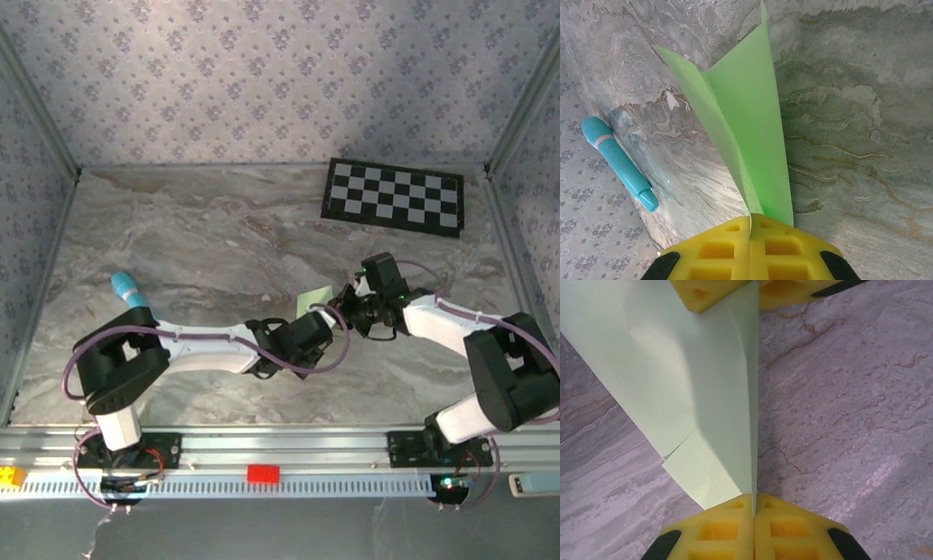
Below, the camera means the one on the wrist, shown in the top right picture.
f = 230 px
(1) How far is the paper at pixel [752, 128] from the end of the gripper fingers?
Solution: Around 5.5cm
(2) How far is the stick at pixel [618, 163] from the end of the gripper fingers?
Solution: Around 39.0cm
